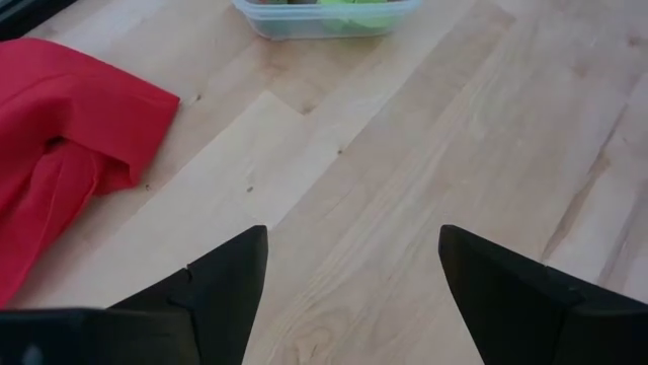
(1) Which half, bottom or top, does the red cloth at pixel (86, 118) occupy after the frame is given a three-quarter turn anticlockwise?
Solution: top
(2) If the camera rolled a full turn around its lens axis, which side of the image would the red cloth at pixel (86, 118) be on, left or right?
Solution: left
